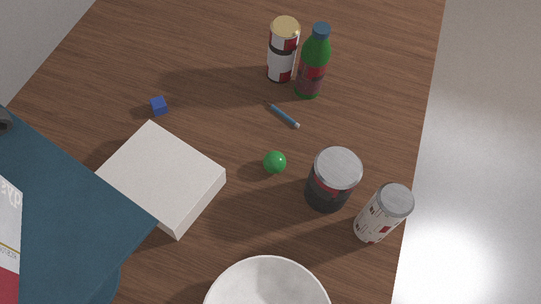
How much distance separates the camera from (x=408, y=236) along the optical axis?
1.585 m

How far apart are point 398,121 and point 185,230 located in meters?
0.447

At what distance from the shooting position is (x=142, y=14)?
33.48 inches

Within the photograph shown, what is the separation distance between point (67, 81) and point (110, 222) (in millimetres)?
520

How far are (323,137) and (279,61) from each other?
0.163m

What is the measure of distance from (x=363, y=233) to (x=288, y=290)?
0.476 feet

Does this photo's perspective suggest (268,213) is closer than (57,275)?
No

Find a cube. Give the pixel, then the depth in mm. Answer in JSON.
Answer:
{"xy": [159, 105], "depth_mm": 710}

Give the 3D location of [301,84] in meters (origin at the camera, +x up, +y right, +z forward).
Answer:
(0.127, 0.058, 0.740)

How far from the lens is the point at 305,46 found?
0.673 metres

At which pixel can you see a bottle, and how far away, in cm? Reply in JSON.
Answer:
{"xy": [313, 61], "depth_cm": 67.8}

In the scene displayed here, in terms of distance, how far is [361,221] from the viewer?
0.607 metres

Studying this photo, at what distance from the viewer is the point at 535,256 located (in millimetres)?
1583

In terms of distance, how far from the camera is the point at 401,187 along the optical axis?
1.789 ft

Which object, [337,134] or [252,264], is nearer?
[252,264]

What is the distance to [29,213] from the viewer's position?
338 millimetres

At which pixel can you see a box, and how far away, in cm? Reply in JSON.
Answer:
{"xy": [164, 177], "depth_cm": 61.4}

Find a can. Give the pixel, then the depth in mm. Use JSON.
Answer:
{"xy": [282, 49], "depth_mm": 695}

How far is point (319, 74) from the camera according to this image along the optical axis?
0.710 metres

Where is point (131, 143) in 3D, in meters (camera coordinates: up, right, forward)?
(0.014, -0.225, 0.639)

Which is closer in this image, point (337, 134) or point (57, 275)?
point (57, 275)
